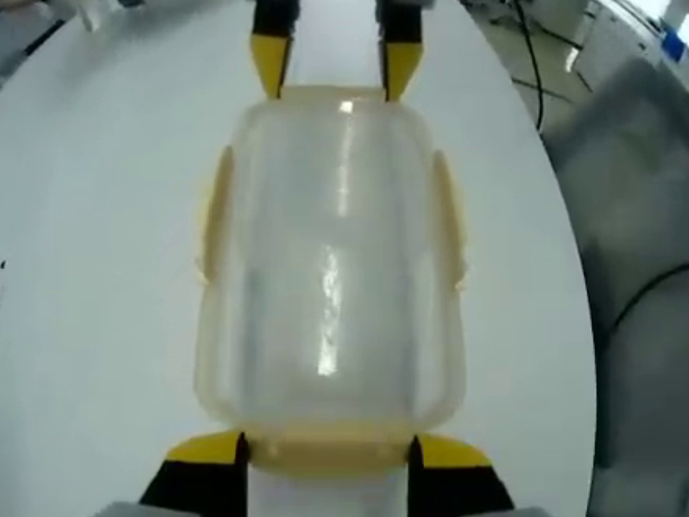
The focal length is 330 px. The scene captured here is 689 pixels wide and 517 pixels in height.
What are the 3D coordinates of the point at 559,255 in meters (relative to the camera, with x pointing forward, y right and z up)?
(0.246, 0.188, 0.006)

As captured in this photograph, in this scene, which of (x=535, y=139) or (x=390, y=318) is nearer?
(x=390, y=318)

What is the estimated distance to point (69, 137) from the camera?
29.6cm

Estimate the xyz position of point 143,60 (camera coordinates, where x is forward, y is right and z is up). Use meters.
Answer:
(0.369, -0.298, 0.309)

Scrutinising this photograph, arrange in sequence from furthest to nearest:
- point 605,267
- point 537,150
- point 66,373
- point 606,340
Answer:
point 537,150 → point 605,267 → point 606,340 → point 66,373

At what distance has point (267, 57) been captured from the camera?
0.16 m

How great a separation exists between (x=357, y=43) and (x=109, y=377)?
45.7 centimetres

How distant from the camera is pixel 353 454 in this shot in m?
0.10

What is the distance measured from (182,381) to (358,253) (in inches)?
5.55

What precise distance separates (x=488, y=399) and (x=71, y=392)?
0.31 metres

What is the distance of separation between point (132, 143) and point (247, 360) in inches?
10.90

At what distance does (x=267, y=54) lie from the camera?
0.510 ft

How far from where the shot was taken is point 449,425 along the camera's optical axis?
0.19 meters

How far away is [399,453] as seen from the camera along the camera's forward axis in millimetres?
104

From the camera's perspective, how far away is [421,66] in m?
0.35

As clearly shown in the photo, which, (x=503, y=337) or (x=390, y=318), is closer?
(x=390, y=318)

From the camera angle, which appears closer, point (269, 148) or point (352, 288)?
point (352, 288)

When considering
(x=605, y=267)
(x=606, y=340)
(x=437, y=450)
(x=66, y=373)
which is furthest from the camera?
(x=605, y=267)

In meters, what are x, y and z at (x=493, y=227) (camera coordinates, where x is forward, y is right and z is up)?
(0.253, 0.123, 0.027)

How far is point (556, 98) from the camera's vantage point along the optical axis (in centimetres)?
168.8

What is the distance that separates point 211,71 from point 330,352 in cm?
36.7

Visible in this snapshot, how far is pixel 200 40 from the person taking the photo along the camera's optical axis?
38.5cm

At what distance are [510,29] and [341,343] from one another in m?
3.28
